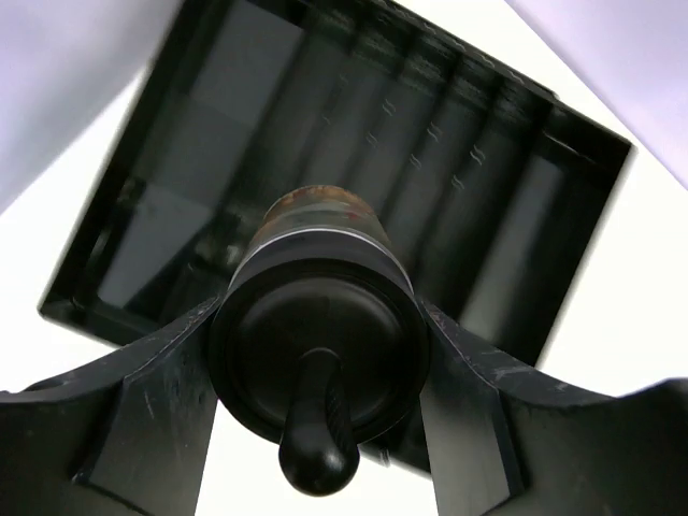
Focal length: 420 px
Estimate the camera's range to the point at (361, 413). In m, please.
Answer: 0.119 meters.
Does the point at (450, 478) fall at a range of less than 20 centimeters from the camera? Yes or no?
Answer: Yes.
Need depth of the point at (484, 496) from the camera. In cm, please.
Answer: 7.7 centimeters.
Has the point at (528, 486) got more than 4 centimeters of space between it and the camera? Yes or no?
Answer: Yes.
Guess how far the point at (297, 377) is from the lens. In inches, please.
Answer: 4.2 inches.
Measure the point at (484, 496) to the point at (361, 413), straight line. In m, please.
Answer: 0.047 meters.
